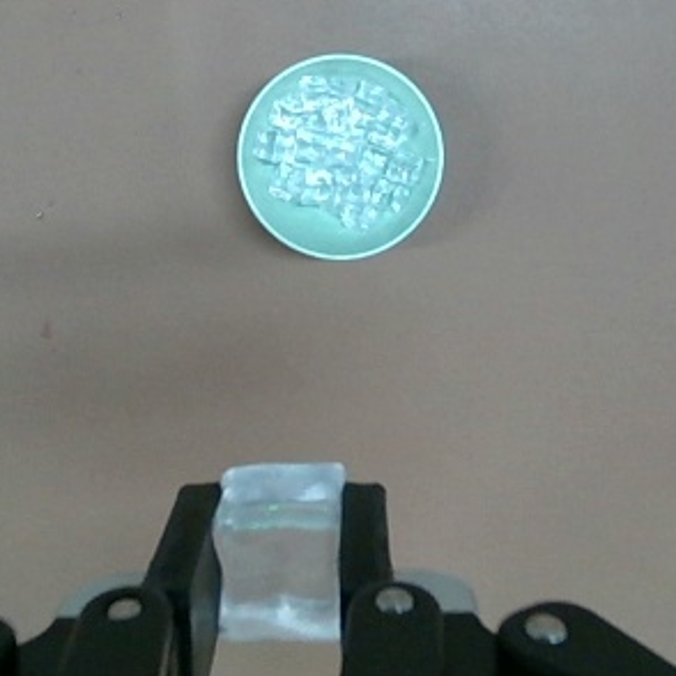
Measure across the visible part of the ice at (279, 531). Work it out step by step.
Physical span ≈ 3.0 cm
Opposite edges: (279, 465), (279, 640)
Span in pixels = 640 − 465 = 175 px
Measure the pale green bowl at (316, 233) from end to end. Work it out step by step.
Physical span ≈ 13.4 cm
Opposite edges: (237, 156), (442, 156)
Span in pixels = 442 − 237 = 205 px
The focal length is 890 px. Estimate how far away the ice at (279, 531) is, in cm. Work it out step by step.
Distance = focal length × physical span ÷ span in pixels = 890 × 3.0 ÷ 175 = 15.3 cm
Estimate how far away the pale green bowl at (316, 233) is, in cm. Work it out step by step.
Distance = focal length × physical span ÷ span in pixels = 890 × 13.4 ÷ 205 = 58.2 cm
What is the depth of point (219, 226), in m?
0.64
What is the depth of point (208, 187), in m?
0.63
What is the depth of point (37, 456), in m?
0.66
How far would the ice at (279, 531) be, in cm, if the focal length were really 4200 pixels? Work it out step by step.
Distance = focal length × physical span ÷ span in pixels = 4200 × 3.0 ÷ 175 = 72.0 cm
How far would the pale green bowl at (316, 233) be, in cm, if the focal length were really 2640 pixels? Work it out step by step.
Distance = focal length × physical span ÷ span in pixels = 2640 × 13.4 ÷ 205 = 172.6 cm
